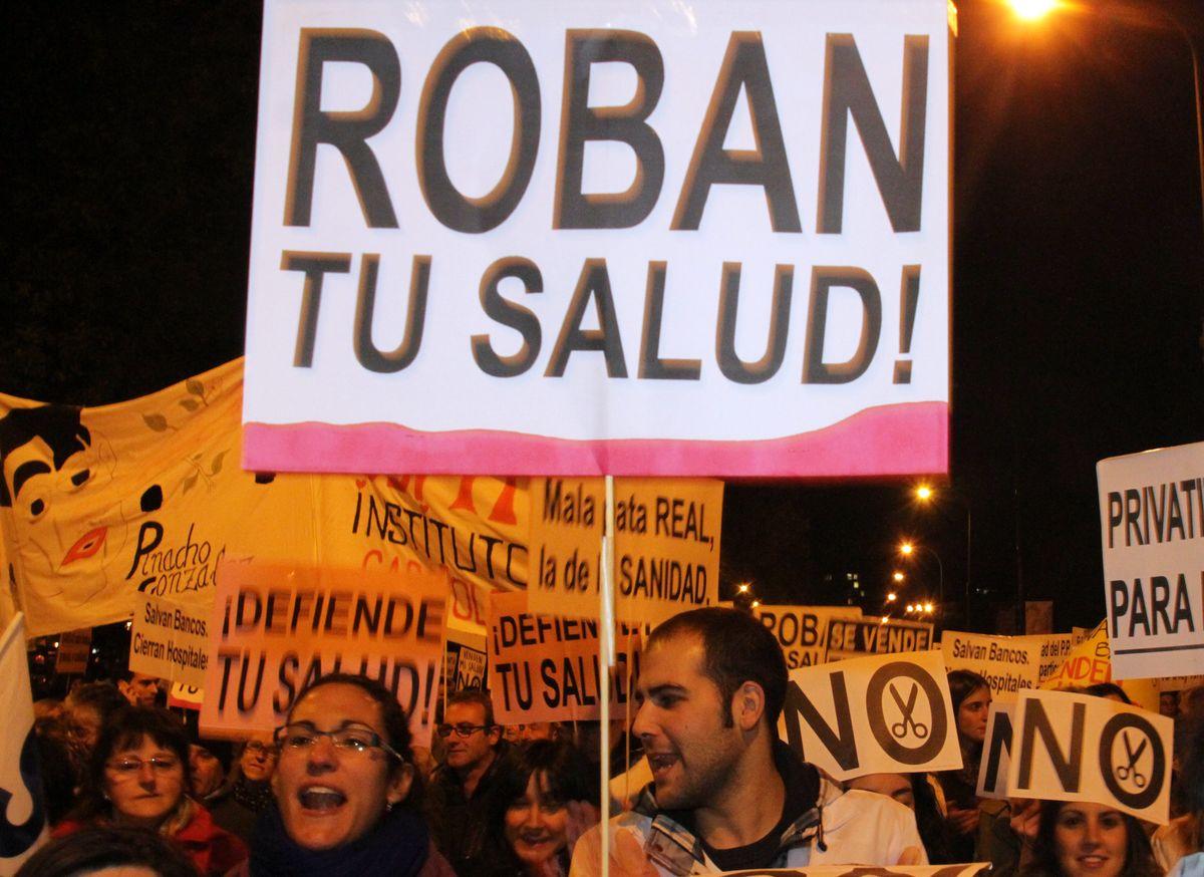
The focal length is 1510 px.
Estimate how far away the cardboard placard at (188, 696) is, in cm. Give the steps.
Edge pixels: (168, 693), (203, 700)
Real size ≈ 25.0 cm
Apparent size = √((203 - 168)² + (700 - 693)²) = 36 px
Depth = focal length · real size / apparent size = 1510 · 25.0 / 36 = 1048.6 cm
